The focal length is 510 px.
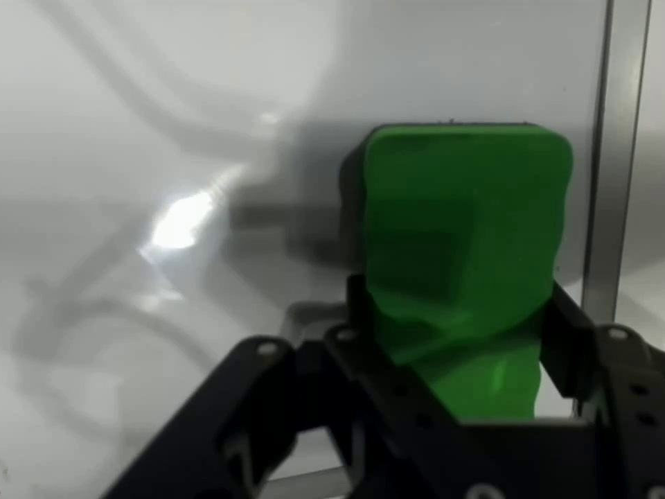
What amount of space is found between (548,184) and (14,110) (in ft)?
0.489

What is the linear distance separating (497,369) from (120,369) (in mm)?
125

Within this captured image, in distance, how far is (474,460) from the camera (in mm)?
75

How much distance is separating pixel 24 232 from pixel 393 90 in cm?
11.9

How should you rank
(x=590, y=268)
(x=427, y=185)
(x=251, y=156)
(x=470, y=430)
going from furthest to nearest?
(x=590, y=268) > (x=251, y=156) > (x=427, y=185) > (x=470, y=430)

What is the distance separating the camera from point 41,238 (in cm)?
15.8

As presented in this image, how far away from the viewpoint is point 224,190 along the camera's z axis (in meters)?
0.159

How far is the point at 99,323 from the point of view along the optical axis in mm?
170

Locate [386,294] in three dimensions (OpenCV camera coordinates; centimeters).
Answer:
(1.6, 1.3, 14.8)

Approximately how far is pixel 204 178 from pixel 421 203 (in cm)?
6.7

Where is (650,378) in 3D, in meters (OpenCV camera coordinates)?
(0.062, 0.025, 0.096)

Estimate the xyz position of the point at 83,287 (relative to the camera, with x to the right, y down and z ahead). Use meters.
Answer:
(-0.079, 0.012, 0.165)

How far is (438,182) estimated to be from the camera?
0.447 ft

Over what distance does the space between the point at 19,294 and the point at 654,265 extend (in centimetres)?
21.9

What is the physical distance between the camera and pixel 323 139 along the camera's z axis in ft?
0.515

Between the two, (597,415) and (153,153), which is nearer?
(597,415)

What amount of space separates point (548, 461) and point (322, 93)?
0.114m

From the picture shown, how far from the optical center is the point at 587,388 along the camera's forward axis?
0.114 metres

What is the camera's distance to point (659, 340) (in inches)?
7.73

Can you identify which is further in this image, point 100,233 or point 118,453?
point 118,453

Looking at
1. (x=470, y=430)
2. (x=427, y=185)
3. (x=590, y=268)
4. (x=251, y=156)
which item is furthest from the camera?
(x=590, y=268)

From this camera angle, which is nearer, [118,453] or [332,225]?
[332,225]

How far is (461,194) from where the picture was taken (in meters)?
0.137
